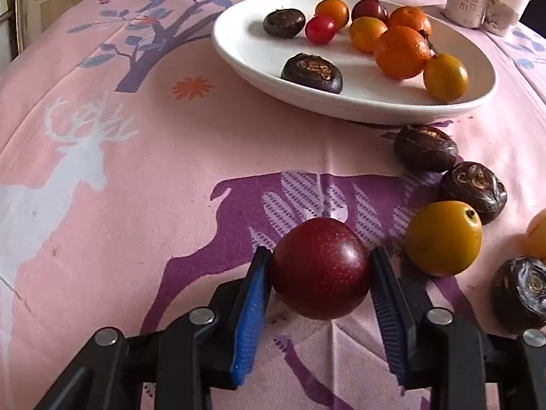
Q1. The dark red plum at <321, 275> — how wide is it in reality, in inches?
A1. 1.4 in or so.

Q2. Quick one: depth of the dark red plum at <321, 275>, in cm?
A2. About 10.1 cm.

